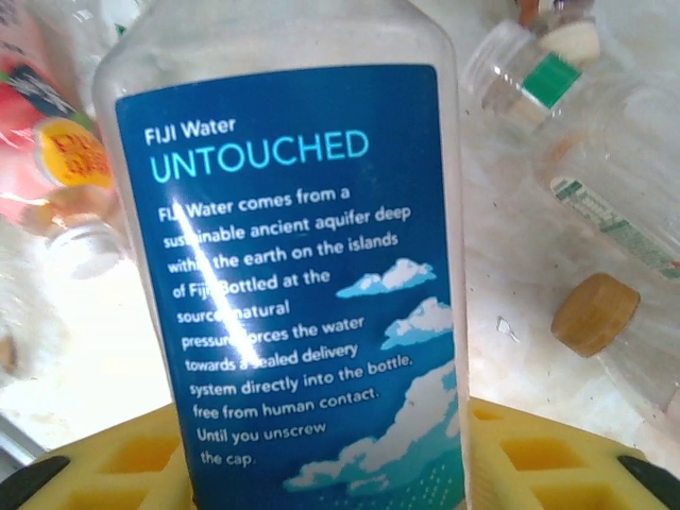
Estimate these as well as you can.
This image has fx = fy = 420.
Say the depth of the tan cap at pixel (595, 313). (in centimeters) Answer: Looks like 18.6 cm.
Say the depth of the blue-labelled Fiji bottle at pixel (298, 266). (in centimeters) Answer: Looks like 5.0 cm.
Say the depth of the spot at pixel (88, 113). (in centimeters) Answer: Looks like 25.5 cm.
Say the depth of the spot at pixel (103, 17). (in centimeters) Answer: Looks like 24.8 cm.
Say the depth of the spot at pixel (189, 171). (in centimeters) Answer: Looks like 4.9 cm.
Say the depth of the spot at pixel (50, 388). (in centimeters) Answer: Looks like 26.3 cm.
